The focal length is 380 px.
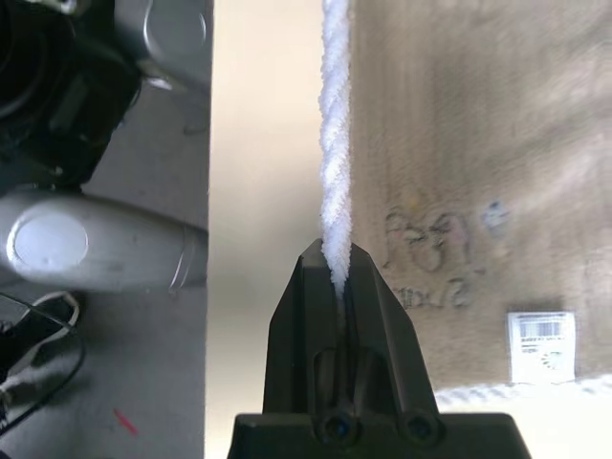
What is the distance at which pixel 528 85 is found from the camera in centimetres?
19.3

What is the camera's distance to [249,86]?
224 millimetres

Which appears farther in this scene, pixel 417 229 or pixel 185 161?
pixel 185 161

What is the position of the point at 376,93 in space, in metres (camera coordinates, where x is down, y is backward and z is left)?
(-0.075, -0.207, -0.042)

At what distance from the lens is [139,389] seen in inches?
40.19

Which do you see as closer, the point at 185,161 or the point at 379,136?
the point at 379,136

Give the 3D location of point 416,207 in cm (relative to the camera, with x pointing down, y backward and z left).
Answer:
(-1.2, -19.7, -6.0)

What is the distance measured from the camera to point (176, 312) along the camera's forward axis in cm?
102.3

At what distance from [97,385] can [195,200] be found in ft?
1.94

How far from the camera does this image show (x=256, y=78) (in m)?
0.22

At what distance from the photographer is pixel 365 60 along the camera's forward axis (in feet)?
0.69

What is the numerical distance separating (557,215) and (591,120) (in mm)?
49

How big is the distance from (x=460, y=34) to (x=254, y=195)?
14.3cm

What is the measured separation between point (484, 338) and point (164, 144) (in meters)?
1.06

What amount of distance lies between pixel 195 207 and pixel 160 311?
300mm

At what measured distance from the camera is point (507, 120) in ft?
0.63

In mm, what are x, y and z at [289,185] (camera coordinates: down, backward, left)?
(-25, -215, 7)

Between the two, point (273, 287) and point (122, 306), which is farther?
point (122, 306)

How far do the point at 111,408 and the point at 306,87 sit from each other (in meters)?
1.13

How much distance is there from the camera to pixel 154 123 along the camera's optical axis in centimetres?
109.5

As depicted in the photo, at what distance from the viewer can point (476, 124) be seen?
0.645 feet
